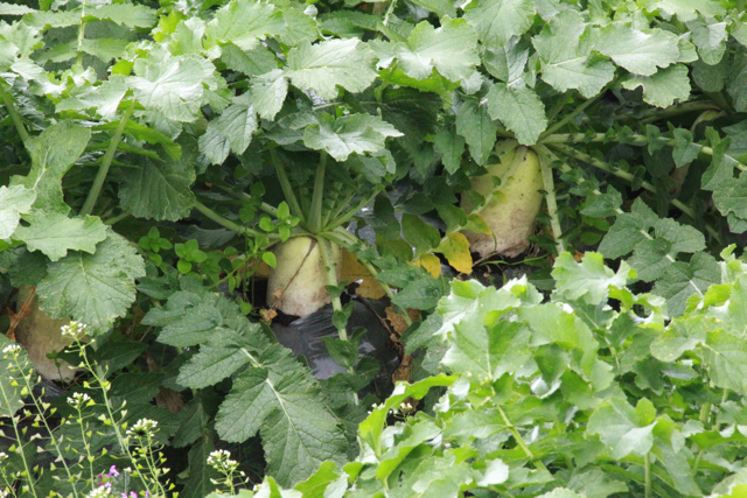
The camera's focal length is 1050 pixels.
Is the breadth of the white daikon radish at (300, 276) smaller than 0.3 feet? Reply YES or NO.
YES
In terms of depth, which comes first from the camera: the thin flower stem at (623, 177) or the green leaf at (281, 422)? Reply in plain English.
For the thin flower stem at (623, 177) versus the green leaf at (281, 422), closer to the camera is the green leaf.
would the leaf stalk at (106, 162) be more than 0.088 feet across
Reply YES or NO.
NO
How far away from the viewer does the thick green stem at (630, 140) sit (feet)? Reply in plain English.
Looking through the camera, the thick green stem at (630, 140) is about 4.6 feet away.
